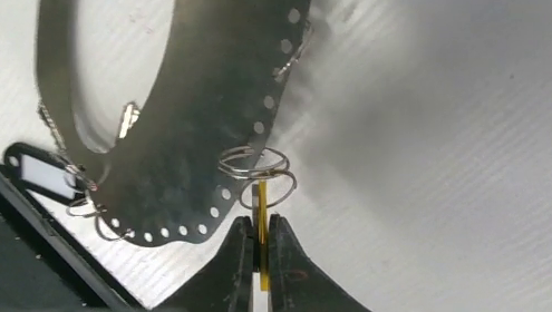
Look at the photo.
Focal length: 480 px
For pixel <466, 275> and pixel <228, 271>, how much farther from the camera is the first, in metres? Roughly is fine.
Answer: 0.10 m
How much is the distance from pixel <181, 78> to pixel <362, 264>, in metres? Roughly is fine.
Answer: 0.11 m
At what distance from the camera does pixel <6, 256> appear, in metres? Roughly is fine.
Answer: 0.26 m
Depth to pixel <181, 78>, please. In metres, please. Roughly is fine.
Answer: 0.19 m
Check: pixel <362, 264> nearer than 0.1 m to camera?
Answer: No
